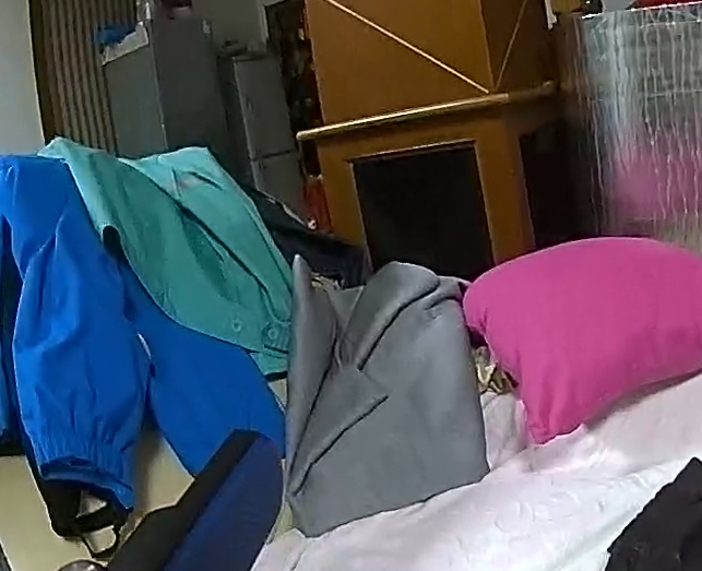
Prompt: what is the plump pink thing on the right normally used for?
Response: resting your head on

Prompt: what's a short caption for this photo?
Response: clothes and bedding in a cluttered room

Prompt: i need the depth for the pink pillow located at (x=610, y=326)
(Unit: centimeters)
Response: About 76.8 cm.

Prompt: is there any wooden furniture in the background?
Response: yes, there's a brown wooden piece of furniture at the back.

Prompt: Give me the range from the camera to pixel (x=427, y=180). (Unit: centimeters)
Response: It's 125.4 cm away.

